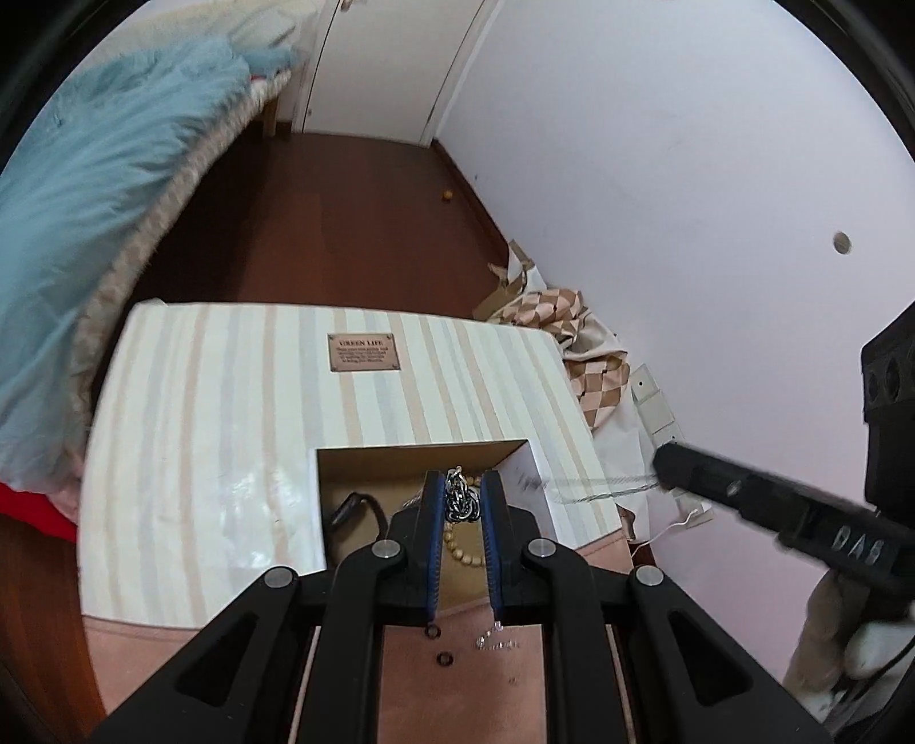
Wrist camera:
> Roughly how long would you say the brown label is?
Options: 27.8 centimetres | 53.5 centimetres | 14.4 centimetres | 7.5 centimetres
7.5 centimetres
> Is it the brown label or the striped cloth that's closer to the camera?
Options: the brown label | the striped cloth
the striped cloth
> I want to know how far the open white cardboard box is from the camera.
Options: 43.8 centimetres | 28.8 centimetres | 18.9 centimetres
28.8 centimetres
